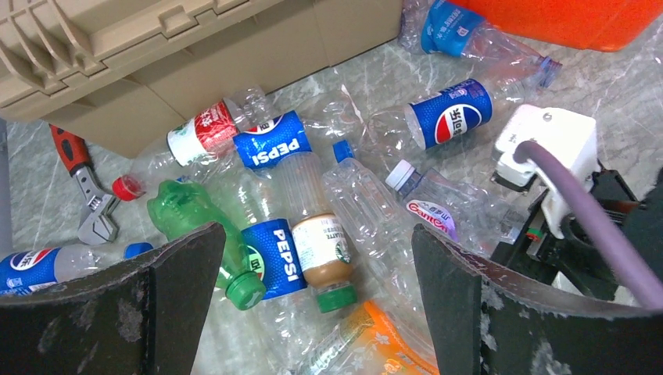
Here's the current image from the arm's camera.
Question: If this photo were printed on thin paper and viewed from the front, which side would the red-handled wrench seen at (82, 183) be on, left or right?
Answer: Left.

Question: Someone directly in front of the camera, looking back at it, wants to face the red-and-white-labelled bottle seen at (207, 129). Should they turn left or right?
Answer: Right.

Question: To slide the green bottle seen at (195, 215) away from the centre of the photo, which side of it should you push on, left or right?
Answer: Right.

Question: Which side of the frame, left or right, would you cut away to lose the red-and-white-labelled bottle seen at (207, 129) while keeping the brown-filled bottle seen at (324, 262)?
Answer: Left.

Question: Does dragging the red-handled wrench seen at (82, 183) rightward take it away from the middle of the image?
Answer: No.

